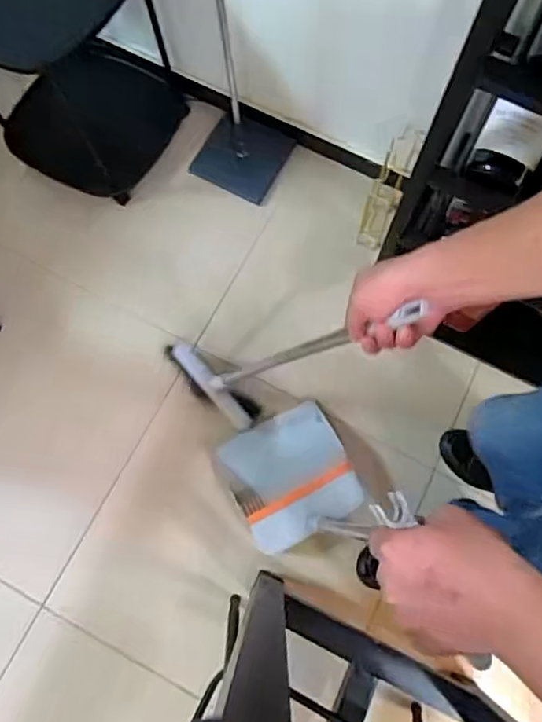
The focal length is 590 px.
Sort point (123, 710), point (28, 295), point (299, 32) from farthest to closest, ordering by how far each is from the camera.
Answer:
1. point (28, 295)
2. point (123, 710)
3. point (299, 32)

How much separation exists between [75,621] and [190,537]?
278mm

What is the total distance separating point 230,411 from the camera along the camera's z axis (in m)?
1.263

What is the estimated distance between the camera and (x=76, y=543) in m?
1.371

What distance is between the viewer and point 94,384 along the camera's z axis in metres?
1.474

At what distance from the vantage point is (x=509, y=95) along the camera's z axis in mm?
533

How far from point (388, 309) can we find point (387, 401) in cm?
83.1

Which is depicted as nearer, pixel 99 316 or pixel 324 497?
pixel 324 497

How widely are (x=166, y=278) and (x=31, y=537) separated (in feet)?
2.149

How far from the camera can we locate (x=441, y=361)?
1.339 m

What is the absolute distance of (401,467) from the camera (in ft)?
4.338

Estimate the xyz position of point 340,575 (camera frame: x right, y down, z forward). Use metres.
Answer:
(0.148, 0.441, 1.282)

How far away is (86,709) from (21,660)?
0.163 metres

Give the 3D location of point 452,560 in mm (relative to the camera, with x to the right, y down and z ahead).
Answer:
(124, 133, 409)

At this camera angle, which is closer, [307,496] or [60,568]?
[307,496]

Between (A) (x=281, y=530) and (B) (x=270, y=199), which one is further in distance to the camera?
(B) (x=270, y=199)

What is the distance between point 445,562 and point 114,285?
47.44 inches

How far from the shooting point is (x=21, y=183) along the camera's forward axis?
4.683ft

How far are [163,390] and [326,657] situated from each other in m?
0.695

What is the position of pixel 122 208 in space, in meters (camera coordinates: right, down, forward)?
(-0.374, -0.391, 1.480)

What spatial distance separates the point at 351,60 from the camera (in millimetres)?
1195

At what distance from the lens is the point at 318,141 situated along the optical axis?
1451 mm

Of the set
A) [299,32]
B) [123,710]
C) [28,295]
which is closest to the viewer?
[299,32]
